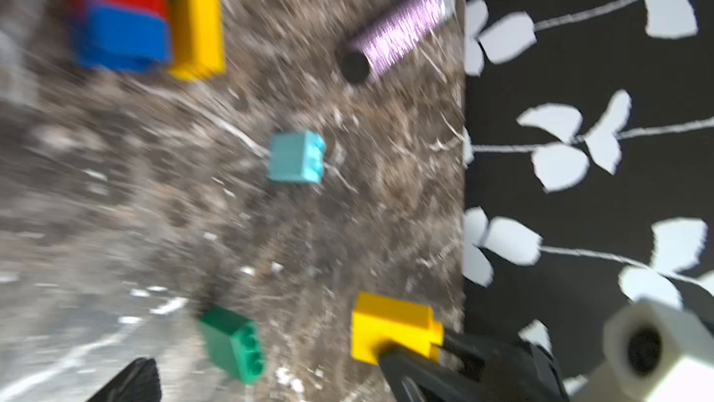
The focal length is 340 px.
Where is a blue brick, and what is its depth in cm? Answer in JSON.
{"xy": [297, 149], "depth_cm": 24.1}
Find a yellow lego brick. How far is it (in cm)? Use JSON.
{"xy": [390, 322], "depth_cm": 17.0}
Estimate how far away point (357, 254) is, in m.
0.353
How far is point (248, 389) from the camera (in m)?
0.244
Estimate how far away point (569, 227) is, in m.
0.585
